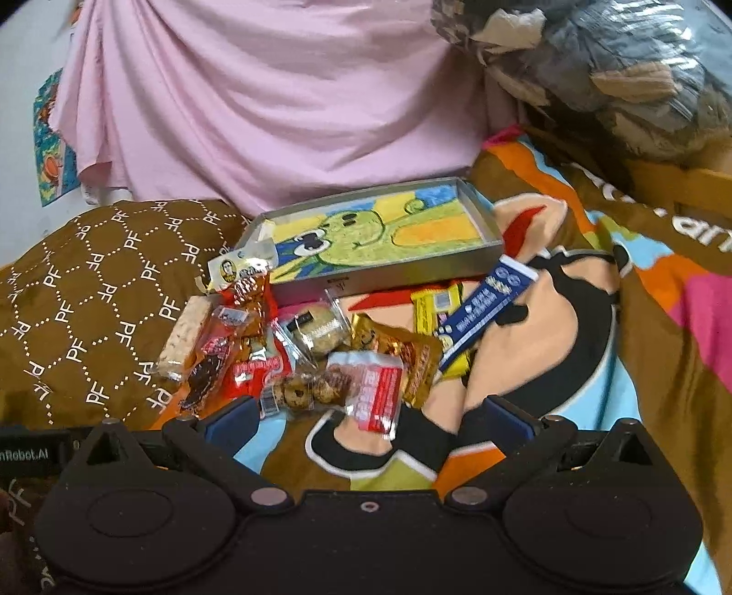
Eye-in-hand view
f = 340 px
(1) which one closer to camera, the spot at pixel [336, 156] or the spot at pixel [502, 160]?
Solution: the spot at pixel [502, 160]
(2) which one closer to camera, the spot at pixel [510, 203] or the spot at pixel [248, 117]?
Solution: the spot at pixel [510, 203]
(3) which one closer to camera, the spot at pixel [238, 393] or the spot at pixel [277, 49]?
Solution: the spot at pixel [238, 393]
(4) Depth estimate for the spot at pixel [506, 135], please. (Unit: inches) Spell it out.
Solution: nineteen inches
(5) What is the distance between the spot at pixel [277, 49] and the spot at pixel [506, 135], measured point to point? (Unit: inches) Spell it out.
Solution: eighteen inches
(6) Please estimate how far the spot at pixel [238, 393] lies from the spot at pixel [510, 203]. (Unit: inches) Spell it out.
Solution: fifteen inches
